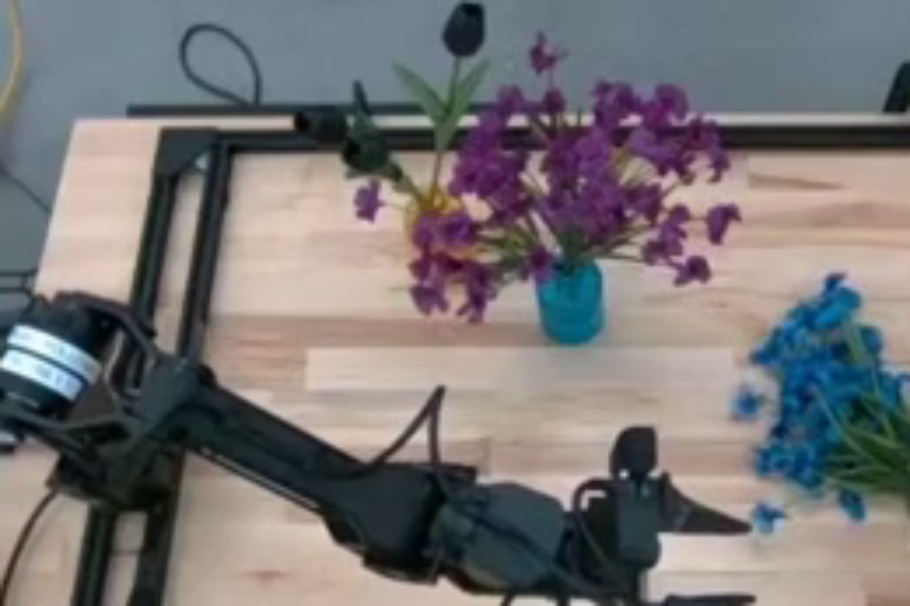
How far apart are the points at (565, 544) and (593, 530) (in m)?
0.028
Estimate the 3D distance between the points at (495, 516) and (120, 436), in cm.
23.4
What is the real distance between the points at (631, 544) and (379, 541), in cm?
16.9
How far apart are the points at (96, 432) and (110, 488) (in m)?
0.256
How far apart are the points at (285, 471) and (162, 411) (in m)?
0.087
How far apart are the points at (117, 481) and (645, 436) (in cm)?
43.0
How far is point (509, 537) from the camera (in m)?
0.690
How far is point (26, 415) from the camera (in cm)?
66.4
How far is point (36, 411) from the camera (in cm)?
67.3
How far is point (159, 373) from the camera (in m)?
0.673
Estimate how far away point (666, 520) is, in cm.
82.4
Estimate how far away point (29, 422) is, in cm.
66.2
